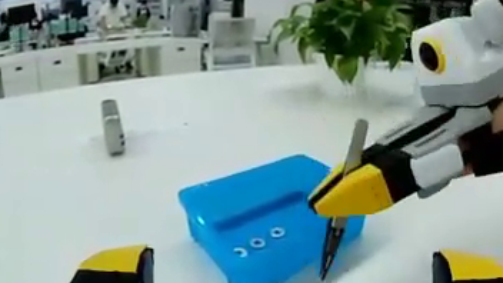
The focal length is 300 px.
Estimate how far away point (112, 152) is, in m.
0.430
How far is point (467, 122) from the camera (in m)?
0.175
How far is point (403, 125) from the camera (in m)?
0.236
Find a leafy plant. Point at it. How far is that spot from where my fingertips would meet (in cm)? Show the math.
Where the fingertips would meet: pixel (306, 248), depth ≈ 11.6 cm
Leafy plant: pixel (345, 27), depth ≈ 70.6 cm
Ahead = object depth − fingertip depth = 70.6 − 11.6 = 59.0 cm
Right of the fingertips ≈ 11.1 cm
Down from the fingertips ≈ -25.0 cm
Total distance = √(ahead² + right² + down²) = √(59.0² + 11.1² + (-25.0)²) = 65.0 cm
